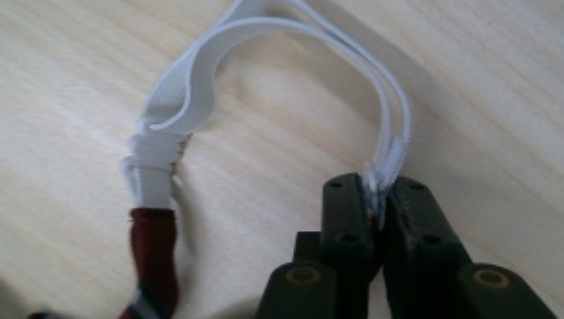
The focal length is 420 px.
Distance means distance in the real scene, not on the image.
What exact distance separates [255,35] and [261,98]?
0.017 m

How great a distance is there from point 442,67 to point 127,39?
8.8 centimetres

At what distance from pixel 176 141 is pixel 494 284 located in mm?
93

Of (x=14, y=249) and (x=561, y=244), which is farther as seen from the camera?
(x=14, y=249)

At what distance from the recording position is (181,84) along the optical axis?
0.398 feet

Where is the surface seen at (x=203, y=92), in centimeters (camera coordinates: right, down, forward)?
(-2.1, -1.8, 11.9)

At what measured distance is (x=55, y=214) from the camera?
0.445 ft

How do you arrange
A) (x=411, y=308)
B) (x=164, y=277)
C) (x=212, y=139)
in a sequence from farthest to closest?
1. (x=212, y=139)
2. (x=164, y=277)
3. (x=411, y=308)

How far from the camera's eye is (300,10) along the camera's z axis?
4.54 inches

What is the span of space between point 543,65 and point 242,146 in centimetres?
8.4

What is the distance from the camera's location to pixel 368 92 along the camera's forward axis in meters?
0.114

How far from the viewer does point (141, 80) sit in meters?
0.127

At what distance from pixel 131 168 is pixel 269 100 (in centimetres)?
4.5

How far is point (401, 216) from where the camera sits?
3.15 inches

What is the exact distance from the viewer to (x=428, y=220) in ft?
0.250

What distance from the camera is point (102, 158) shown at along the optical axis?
131mm

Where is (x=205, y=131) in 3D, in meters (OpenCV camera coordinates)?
(-0.021, -0.008, 0.124)

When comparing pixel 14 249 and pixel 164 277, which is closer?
pixel 164 277

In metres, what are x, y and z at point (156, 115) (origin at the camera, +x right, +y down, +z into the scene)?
(-0.035, -0.012, 0.124)

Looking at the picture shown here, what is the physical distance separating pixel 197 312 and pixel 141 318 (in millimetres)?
33

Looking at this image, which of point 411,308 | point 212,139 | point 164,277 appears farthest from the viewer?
point 212,139

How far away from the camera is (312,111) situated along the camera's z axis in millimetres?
118

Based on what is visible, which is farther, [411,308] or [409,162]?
[409,162]
